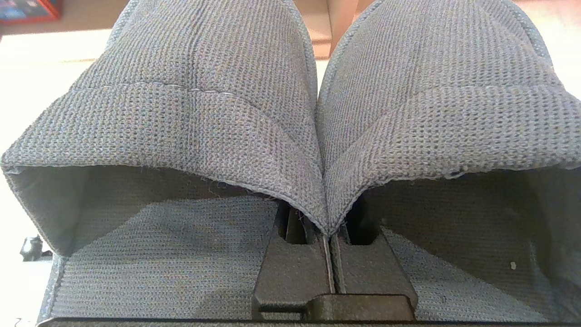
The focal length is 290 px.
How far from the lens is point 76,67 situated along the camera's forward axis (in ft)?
2.380
